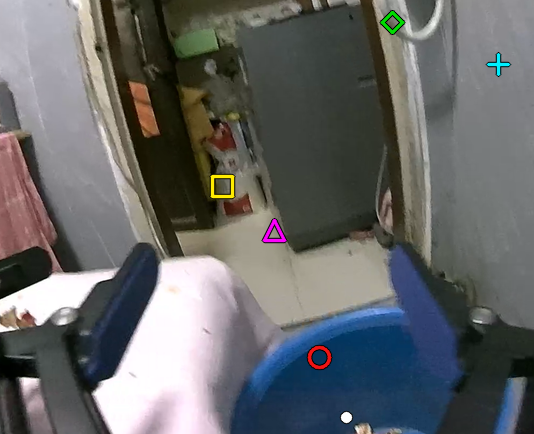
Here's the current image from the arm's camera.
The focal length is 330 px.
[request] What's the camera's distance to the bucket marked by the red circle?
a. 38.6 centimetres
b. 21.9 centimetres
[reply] a
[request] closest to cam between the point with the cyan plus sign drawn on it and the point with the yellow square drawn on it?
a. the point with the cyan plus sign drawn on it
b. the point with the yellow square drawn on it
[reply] a
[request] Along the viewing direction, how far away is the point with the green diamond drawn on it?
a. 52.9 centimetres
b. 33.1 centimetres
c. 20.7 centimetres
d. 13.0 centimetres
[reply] a
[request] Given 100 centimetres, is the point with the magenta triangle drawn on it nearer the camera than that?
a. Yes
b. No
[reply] b
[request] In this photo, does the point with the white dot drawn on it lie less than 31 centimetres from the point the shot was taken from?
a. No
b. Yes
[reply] a
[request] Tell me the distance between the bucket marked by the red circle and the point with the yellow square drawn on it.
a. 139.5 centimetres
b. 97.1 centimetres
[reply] a
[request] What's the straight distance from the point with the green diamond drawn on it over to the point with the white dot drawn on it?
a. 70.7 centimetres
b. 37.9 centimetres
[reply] a
